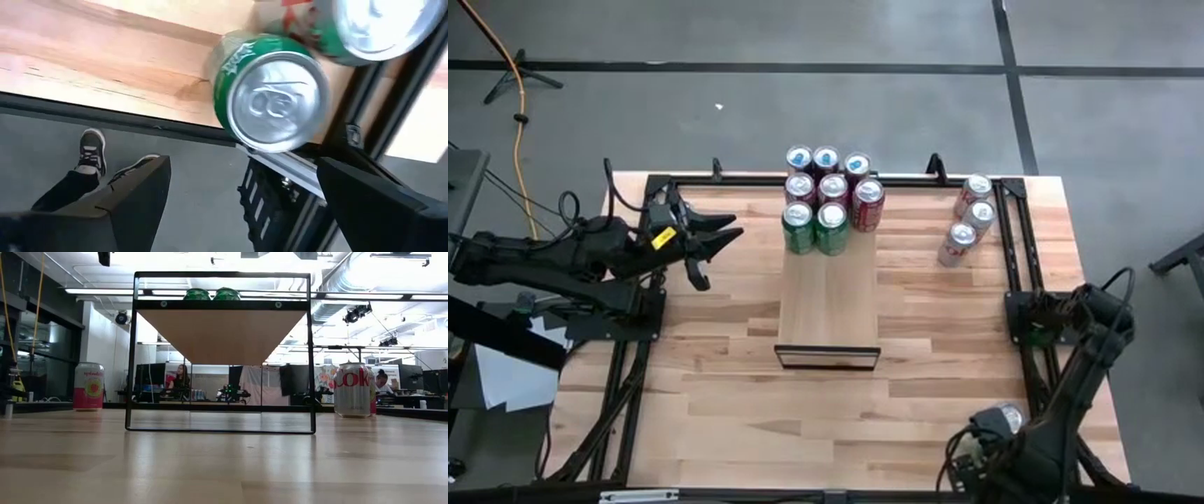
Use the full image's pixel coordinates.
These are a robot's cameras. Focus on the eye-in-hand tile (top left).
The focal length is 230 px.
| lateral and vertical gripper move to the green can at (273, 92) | right 1.4 cm, then up 3.0 cm |
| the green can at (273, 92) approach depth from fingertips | 2.7 cm |
